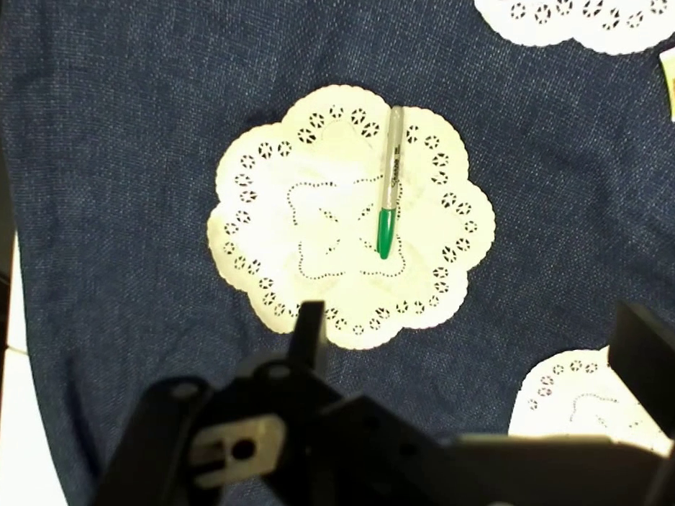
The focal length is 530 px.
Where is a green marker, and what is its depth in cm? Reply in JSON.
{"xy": [396, 121], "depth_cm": 42.2}
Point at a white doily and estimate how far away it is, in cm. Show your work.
Location: (291, 225)
Opposite edges: (223, 277), (467, 166)
Size in pixels = √((467 - 223)² + (277 - 166)²) = 268 px
True size ≈ 24.4 cm
Distance from the camera = focal length · true size / size in pixels = 530 · 24.4 / 268 = 48.3 cm
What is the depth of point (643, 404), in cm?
14.1
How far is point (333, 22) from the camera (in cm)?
39.8
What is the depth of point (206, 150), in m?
0.452
